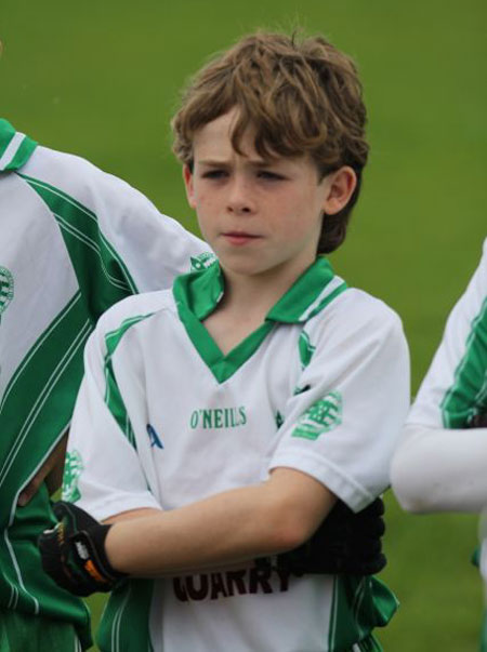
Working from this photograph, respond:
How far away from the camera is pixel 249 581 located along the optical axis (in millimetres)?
7664

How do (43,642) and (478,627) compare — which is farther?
(478,627)

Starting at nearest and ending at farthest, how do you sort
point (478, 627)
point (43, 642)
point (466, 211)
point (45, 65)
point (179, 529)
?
1. point (179, 529)
2. point (43, 642)
3. point (478, 627)
4. point (466, 211)
5. point (45, 65)

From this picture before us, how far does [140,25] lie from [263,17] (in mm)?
4143

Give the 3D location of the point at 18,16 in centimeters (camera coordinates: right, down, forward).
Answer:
(-209, -288, 3909)

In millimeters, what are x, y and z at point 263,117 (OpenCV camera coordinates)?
(37, -384, 7719)

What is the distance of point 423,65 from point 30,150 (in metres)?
28.2

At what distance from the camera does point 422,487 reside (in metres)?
7.09

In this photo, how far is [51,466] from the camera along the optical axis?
9.23 meters

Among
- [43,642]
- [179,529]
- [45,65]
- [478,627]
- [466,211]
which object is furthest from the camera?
[45,65]

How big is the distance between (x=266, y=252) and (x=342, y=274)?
18.0 m

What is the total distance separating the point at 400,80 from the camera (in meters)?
36.8

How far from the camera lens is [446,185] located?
31187 mm

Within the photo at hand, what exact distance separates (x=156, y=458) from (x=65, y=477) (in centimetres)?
22

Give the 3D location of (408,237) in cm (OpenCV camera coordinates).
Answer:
(112, -60, 2836)

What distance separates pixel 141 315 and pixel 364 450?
676 millimetres

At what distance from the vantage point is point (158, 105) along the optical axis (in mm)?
35719

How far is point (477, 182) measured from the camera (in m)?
31.4

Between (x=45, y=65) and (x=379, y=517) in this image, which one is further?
(x=45, y=65)

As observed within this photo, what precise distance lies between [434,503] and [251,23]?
28591 mm

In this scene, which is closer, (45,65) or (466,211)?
(466,211)

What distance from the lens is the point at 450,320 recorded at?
24.1 ft

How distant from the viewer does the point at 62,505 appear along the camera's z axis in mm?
7715
